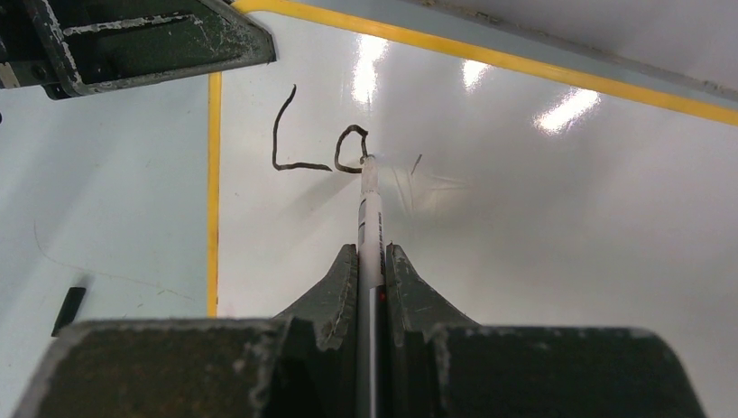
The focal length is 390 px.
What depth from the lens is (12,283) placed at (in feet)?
1.11

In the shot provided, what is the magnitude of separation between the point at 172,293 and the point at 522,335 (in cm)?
36.6

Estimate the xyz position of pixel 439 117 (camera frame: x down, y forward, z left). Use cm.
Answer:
(-4.2, 17.7, -3.2)

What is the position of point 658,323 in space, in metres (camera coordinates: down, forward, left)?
(0.065, 0.214, -0.164)

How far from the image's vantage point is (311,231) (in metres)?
0.21

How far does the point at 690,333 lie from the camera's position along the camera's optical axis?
0.21 metres

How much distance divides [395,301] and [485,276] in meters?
0.14

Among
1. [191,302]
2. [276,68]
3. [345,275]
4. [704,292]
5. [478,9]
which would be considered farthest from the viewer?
[478,9]

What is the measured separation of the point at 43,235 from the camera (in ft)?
1.16

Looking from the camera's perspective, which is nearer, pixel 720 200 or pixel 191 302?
pixel 720 200

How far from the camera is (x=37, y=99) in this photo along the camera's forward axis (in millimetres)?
401

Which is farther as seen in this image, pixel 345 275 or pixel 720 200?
pixel 720 200

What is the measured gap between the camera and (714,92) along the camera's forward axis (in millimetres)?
457

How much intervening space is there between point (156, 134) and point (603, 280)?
1.328 feet

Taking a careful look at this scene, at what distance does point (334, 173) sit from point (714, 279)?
206mm

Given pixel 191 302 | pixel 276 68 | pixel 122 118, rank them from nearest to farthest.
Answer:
1. pixel 276 68
2. pixel 191 302
3. pixel 122 118

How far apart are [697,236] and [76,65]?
0.972 feet

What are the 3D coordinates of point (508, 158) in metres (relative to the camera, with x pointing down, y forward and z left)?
(-0.024, 0.182, -0.066)

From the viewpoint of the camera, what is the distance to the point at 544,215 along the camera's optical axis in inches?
7.57

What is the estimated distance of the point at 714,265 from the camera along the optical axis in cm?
19.4

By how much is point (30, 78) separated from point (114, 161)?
0.25m

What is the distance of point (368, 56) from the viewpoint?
0.17 m

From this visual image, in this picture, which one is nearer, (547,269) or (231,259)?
(547,269)
